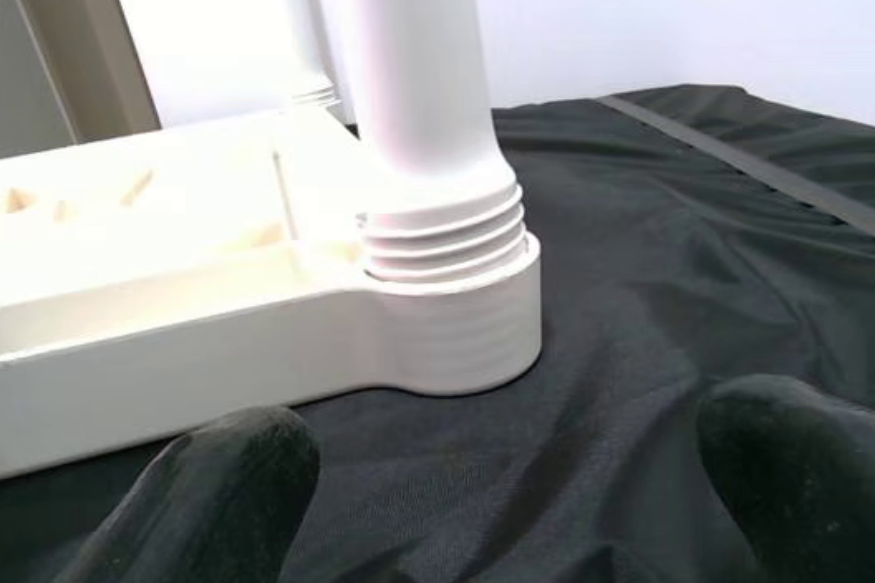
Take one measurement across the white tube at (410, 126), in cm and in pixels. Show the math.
True span ~ 3.2 cm
Endpoints: (362, 132), (491, 118)
Span in pixels = sqrt((491 - 362)**2 + (132 - 118)**2) = 130 px
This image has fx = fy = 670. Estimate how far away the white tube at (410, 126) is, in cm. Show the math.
Depth = focal length * true span / span in pixels = 670 * 3.2 / 130 = 16.5 cm
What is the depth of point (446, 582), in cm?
13.8
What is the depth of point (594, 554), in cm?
13.8
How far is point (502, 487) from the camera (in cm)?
16.0
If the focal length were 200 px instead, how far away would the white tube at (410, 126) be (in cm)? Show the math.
Depth = focal length * true span / span in pixels = 200 * 3.2 / 130 = 4.9 cm
